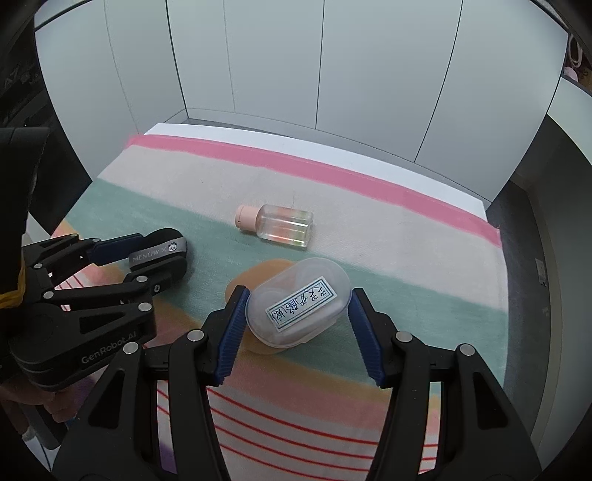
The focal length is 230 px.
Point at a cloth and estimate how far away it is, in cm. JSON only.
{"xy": [303, 411], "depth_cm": 11.4}
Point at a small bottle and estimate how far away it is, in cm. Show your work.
Pixel: (278, 224)
Edges: (235, 215), (310, 230)
Apparent span = √((310 - 235)² + (230 - 215)²) = 76 px
Physical span ≈ 6.1 cm
Depth = focal length · physical span / apparent span = 230 · 6.1 / 76 = 18.5 cm
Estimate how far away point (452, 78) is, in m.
0.508
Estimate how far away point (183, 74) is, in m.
0.975
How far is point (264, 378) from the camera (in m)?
0.127
